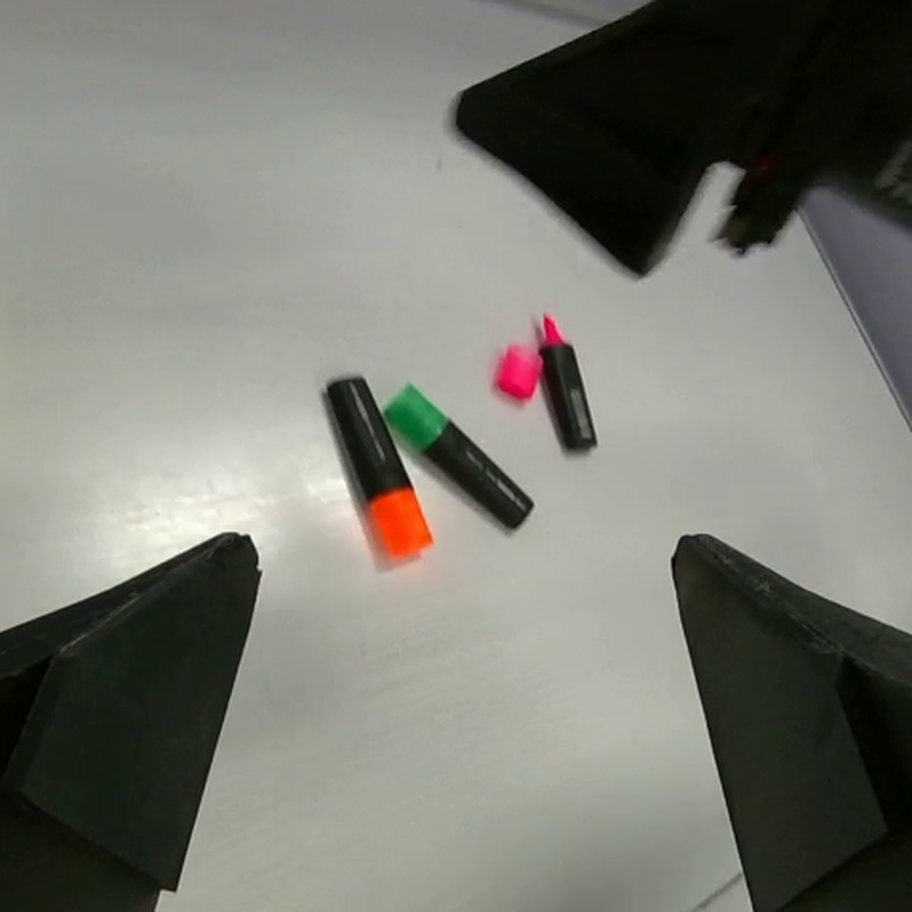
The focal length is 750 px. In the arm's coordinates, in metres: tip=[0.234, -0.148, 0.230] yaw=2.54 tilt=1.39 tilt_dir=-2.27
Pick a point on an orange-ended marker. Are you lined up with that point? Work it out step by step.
Orange-ended marker: at (396, 513)
Going straight down, the gripper lands at: (225, 711)
Gap right in the picture ≈ 0.069 m
Gap up in the picture ≈ 0.103 m
Picture right, in the arm's axes = (cos(yaw), sin(yaw)) = (cos(2.54), sin(2.54)) = (-0.824, 0.566)
Picture up, in the arm's axes = (-sin(yaw), cos(yaw)) = (-0.566, -0.824)
Move = gap right × picture right + gap up × picture up = 0.069 × (-0.824, 0.566) + 0.103 × (-0.566, -0.824) = (-0.115, -0.046) m
Target = tip + move = (0.234, -0.148) + (-0.115, -0.046) = (0.119, -0.194) m
Distance to move = √((-0.115)² + (-0.046)²) = 0.124 m
Lined up (within 0.02 m)? 0.124 ≥ 0.02, so no
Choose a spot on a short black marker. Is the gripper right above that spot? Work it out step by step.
Short black marker: at (413, 417)
Going straight down, the gripper lands at: (225, 711)
Gap right in the picture ≈ 0.074 m
Gap up in the picture ≈ 0.164 m
Picture right, in the arm's axes = (cos(yaw), sin(yaw)) = (cos(2.54), sin(2.54)) = (-0.824, 0.566)
Picture up, in the arm's axes = (-sin(yaw), cos(yaw)) = (-0.566, -0.824)
Move = gap right × picture right + gap up × picture up = 0.074 × (-0.824, 0.566) + 0.164 × (-0.566, -0.824) = (-0.154, -0.093) m
Target = tip + move = (0.234, -0.148) + (-0.154, -0.093) = (0.080, -0.241) m
Distance to move = √((-0.154)² + (-0.093)²) = 0.180 m
Lined up (within 0.02 m)? 0.180 ≥ 0.02, so no
